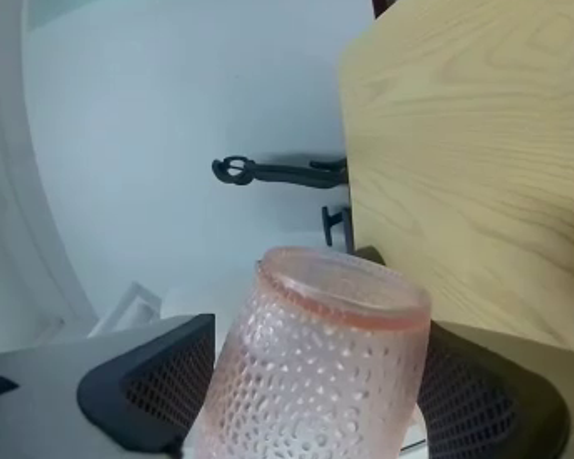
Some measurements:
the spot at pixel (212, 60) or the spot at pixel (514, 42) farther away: The spot at pixel (212, 60)
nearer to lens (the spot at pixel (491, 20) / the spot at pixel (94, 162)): The spot at pixel (491, 20)
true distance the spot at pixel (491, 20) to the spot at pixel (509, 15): 1.6 cm
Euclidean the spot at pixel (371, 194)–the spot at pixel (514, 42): 31.6 cm
